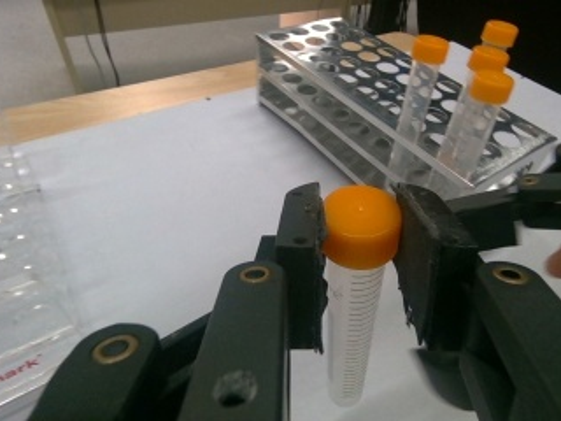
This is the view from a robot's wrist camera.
Range to the orange-capped tube at x=362, y=207?
(A) 8 in
(B) 4 in
(C) 1 in
(D) 2 in

B

